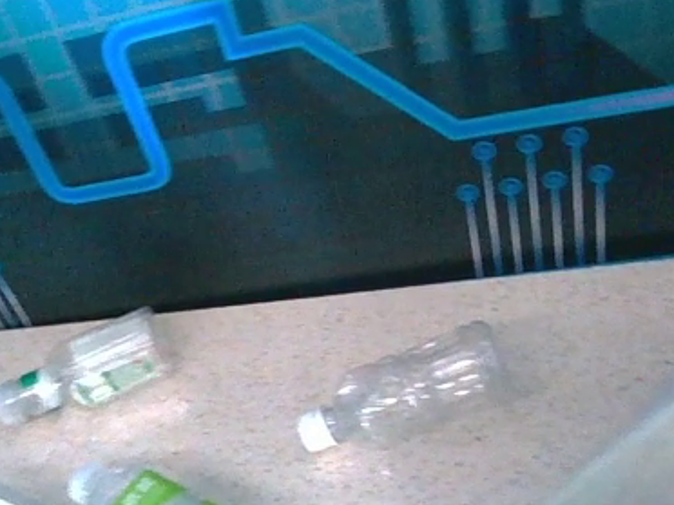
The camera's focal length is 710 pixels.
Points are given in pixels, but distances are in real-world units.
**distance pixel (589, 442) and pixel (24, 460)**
Roughly 47.8 centimetres.

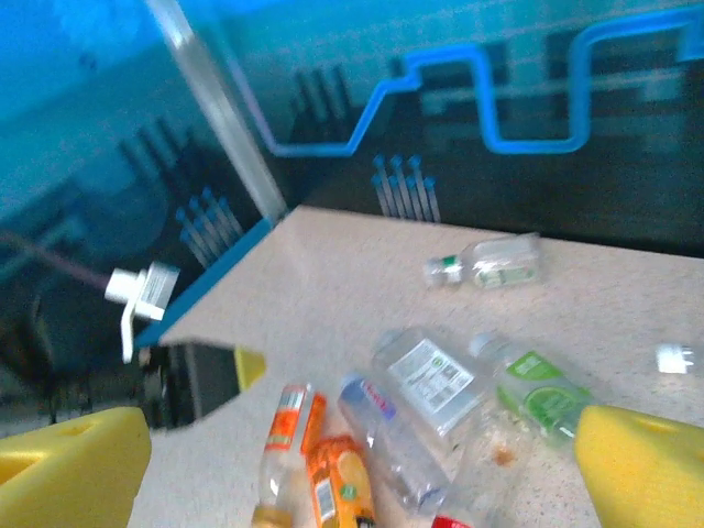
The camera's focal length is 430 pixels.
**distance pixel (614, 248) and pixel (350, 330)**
Roughly 39.4 centimetres.

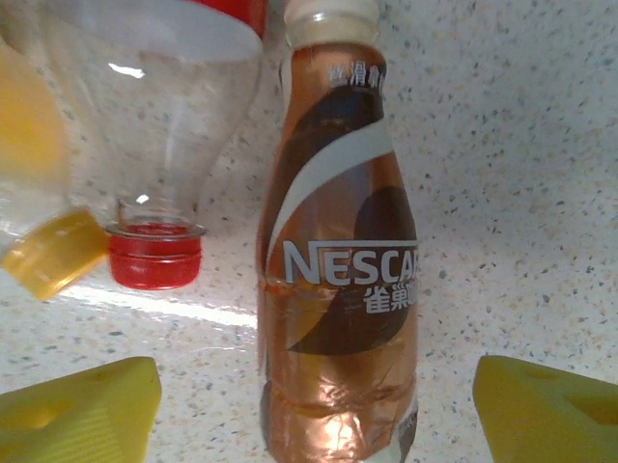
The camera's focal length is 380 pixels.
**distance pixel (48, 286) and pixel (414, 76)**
Roughly 15.3 centimetres.

